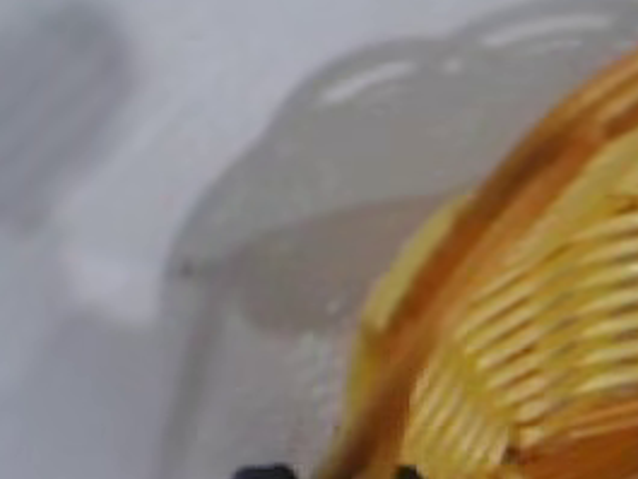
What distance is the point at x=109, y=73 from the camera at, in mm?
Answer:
186
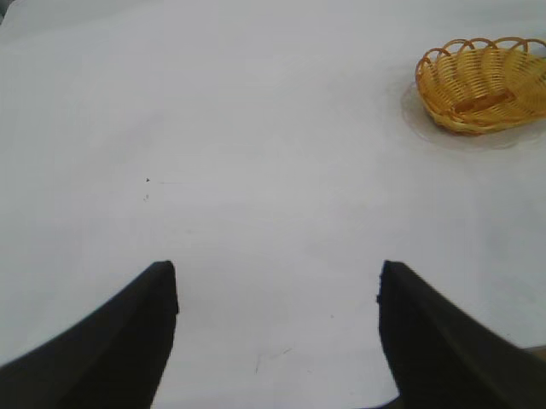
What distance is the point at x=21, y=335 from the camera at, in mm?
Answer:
337
